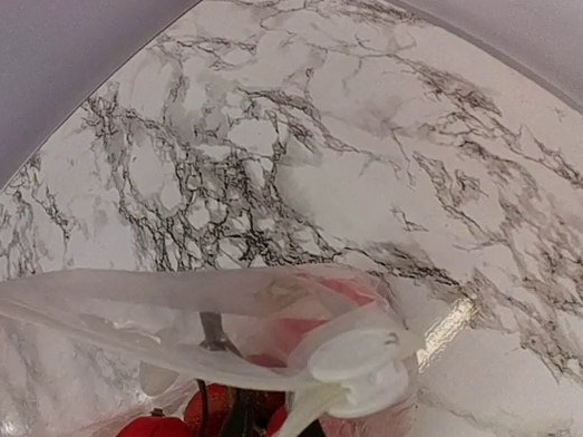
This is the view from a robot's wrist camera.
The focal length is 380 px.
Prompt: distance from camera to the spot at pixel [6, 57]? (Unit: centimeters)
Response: 40.7 cm

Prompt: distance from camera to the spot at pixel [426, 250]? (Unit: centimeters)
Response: 29.8 cm

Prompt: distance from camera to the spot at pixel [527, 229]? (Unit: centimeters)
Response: 28.2 cm

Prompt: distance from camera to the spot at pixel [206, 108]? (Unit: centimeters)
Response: 41.0 cm

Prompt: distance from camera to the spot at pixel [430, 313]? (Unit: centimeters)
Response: 27.8 cm

